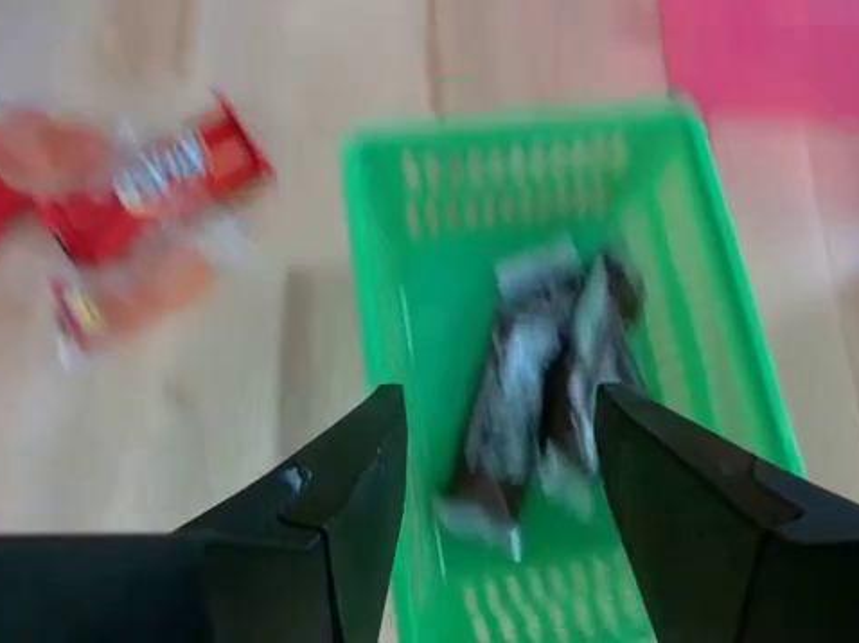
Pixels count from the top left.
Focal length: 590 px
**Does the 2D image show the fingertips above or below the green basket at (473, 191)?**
In the 2D image, the fingertips are below the green basket at (473, 191).

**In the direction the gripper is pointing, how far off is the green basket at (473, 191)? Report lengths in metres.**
Around 0.108 m to go.

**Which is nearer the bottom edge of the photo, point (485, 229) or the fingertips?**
The fingertips are closer to the bottom edge than point (485, 229).

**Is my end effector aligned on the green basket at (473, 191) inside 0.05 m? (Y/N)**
Y.

